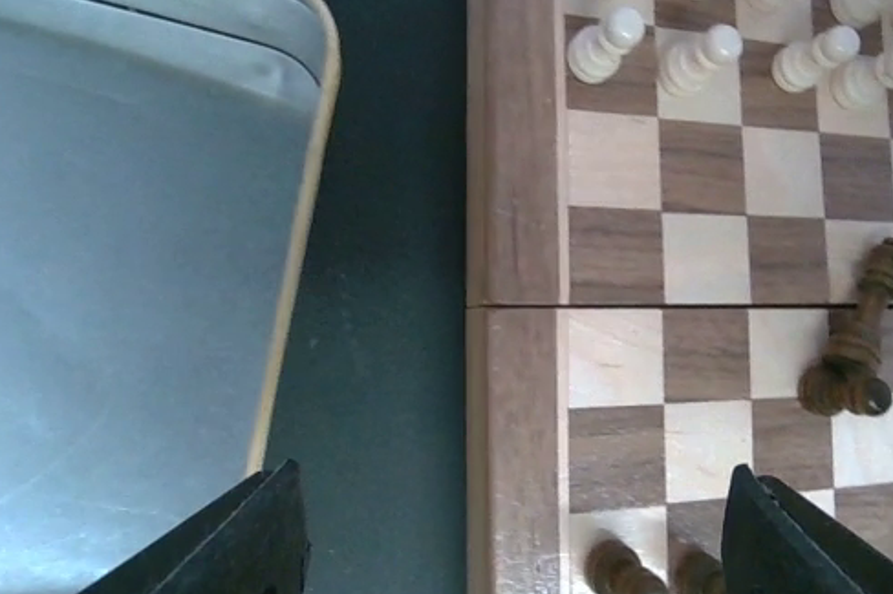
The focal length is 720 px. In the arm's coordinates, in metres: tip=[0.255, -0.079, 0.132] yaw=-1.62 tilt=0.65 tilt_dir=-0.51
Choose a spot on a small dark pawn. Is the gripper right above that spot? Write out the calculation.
Small dark pawn: pixel (623, 580)
Where the gripper would land: (383, 424)
Gap right in the image ≈ 0.058 m
Gap up in the image ≈ -0.038 m
Image right, in the arm's axes = (cos(yaw), sin(yaw)) = (cos(-1.62), sin(-1.62)) = (-0.049, -0.999)
Image up, in the arm's axes = (-sin(yaw), cos(yaw)) = (0.999, -0.049)
Move = gap right · image right + gap up · image up = 0.058 · (-0.049, -0.999) + (-0.038) · (0.999, -0.049) = (-0.041, -0.056) m
Goal = tip + move = (0.255, -0.079) + (-0.041, -0.056) = (0.214, -0.135) m
Distance to move = √((-0.041)² + (-0.056)²) = 0.069 m
Lined up (within 0.02 m)? 0.069 ≥ 0.02, so no
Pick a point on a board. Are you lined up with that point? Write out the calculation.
Board: pixel (667, 249)
Where the gripper would land: (383, 424)
Gap right in the image ≈ 0.080 m
Gap up in the image ≈ 0.053 m
Image right, in the arm's axes = (cos(yaw), sin(yaw)) = (cos(-1.62), sin(-1.62)) = (-0.049, -0.999)
Image up, in the arm's axes = (-sin(yaw), cos(yaw)) = (0.999, -0.049)
Move = gap right · image right + gap up · image up = 0.080 · (-0.049, -0.999) + 0.053 · (0.999, -0.049) = (0.049, -0.083) m
Goal = tip + move = (0.255, -0.079) + (0.049, -0.083) = (0.304, -0.162) m
Distance to move = √(0.049² + (-0.083)²) = 0.096 m
Lined up (within 0.02 m)? 0.096 ≥ 0.02, so no
